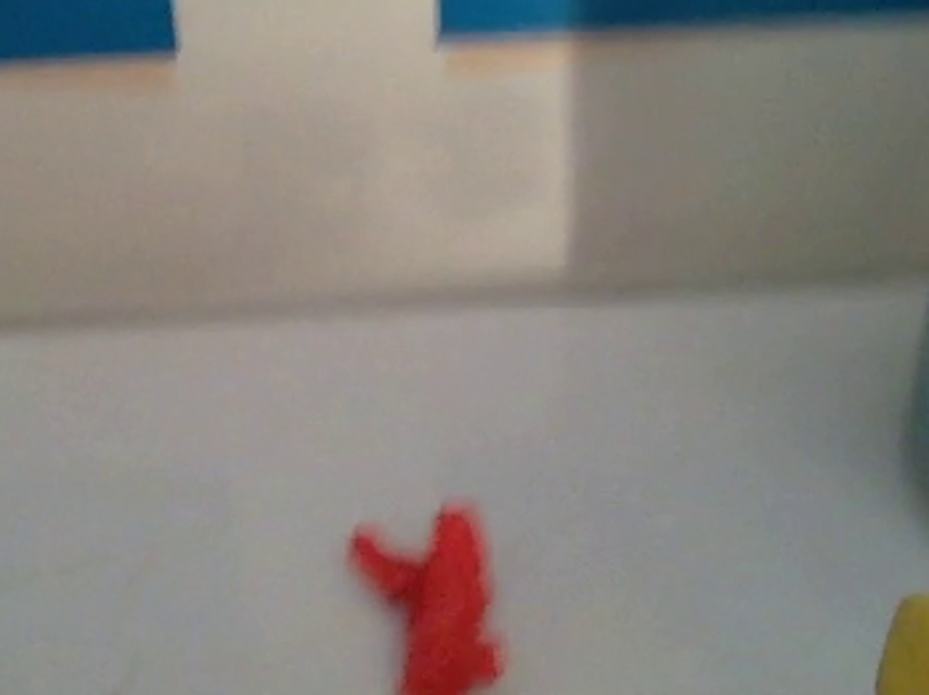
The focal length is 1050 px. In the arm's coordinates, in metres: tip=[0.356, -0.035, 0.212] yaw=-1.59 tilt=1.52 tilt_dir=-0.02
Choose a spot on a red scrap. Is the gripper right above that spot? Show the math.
Red scrap: at (439, 606)
Going straight down, the gripper lands: below the picture
Offset right in the picture ~ 0.023 m
Offset up in the picture ~ 0.182 m
Picture right, in the arm's axes = (cos(yaw), sin(yaw)) = (cos(-1.59), sin(-1.59)) = (-0.019, -1.000)
Picture up, in the arm's axes = (-sin(yaw), cos(yaw)) = (1.000, -0.019)
Move = offset right * picture right + offset up * picture up = 0.023 * (-0.019, -1.000) + 0.182 * (1.000, -0.019) = (0.182, -0.026) m
Goal = tip + move = (0.356, -0.035) + (0.182, -0.026) = (0.538, -0.061) m
Distance to move = sqrt(0.182**2 + (-0.026)**2) = 0.184 m
Lined up (within 0.02 m)? 0.184 >= 0.02, so no
